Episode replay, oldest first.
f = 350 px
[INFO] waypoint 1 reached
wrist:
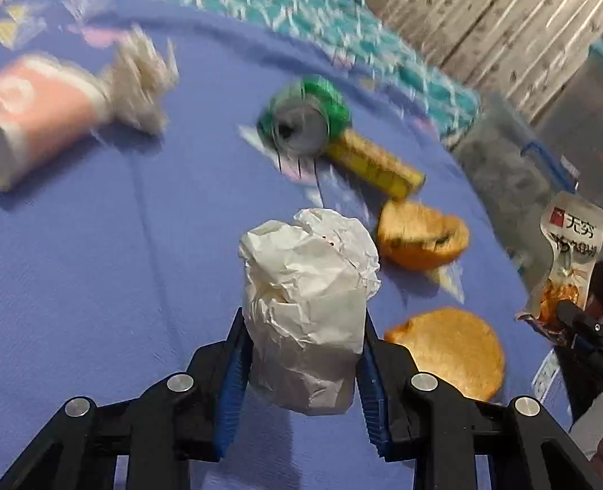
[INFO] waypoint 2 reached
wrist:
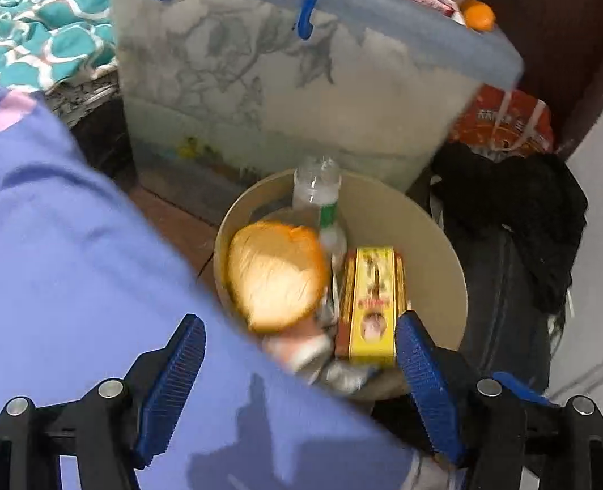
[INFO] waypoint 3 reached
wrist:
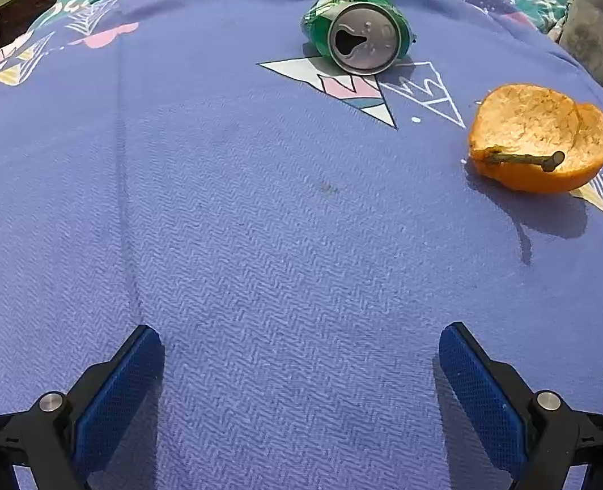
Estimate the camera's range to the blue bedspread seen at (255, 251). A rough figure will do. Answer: 0.14 metres
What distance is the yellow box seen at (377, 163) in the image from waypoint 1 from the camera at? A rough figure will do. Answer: 0.34 metres
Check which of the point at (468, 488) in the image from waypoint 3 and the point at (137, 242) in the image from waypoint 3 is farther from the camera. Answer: the point at (137, 242) in the image from waypoint 3
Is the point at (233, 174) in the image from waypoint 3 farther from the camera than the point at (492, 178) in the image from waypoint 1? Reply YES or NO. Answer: NO
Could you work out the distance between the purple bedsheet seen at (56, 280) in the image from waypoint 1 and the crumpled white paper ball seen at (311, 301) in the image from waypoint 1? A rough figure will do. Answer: 0.14 metres
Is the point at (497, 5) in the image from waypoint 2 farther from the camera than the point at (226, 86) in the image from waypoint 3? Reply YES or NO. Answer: YES
